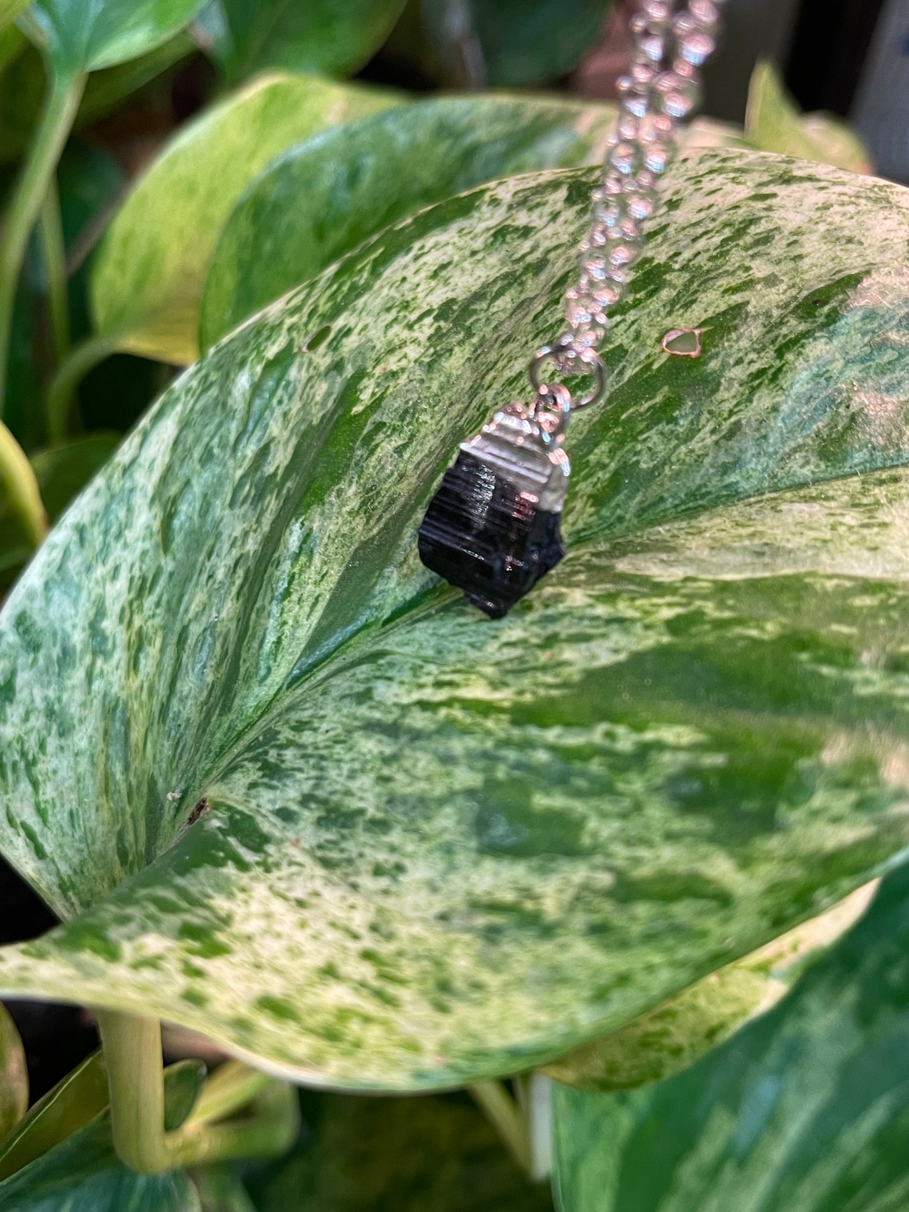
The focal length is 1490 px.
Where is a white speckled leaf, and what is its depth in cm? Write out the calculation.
Location: (706, 1009)
Endpoints: (565, 1084), (877, 882)
Apparent size = sqrt((877 - 565)**2 + (1084 - 882)**2) = 372 px
True size ~ 3.2 cm
Depth = focal length * true size / apparent size = 1490 * 3.2 / 372 = 12.8 cm
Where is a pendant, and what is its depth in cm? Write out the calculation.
Location: (502, 505)
Endpoints: (468, 595), (545, 389)
Apparent size = sqrt((545 - 468)**2 + (595 - 389)**2) = 220 px
True size ~ 1.7 cm
Depth = focal length * true size / apparent size = 1490 * 1.7 / 220 = 11.5 cm
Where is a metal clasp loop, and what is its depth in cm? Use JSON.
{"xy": [566, 365], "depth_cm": 11.8}
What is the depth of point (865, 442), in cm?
11.2
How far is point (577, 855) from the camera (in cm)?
9.5
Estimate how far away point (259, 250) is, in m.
0.167
